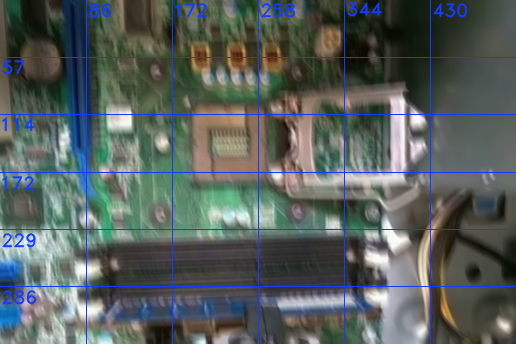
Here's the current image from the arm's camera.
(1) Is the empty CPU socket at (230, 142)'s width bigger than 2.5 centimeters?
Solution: Yes
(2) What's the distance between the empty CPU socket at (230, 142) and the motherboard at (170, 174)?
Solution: 3.7 centimeters
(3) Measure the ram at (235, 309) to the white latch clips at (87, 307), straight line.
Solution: 7.4 centimeters
